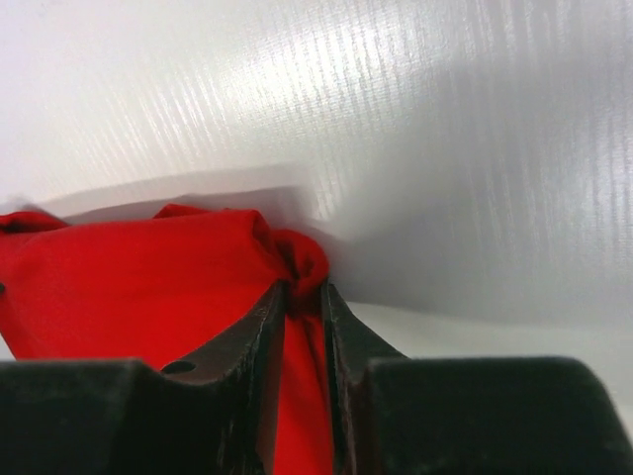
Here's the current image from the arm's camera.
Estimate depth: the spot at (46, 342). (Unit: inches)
Approximately 9.3 inches
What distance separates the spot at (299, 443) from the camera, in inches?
Approximately 6.4 inches
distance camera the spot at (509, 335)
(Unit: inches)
Approximately 5.0 inches
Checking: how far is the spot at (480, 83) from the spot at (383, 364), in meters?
Approximately 0.086 meters
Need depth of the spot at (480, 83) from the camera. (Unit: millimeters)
Approximately 96 millimeters
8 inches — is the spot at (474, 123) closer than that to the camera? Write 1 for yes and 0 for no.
1
